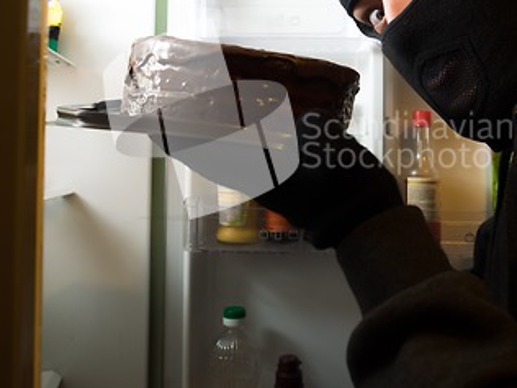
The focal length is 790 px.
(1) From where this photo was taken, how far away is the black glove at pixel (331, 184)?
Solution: ~68.7 centimeters
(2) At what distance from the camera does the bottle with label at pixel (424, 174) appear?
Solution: ~108.9 centimeters
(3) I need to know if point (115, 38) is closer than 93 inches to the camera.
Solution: Yes
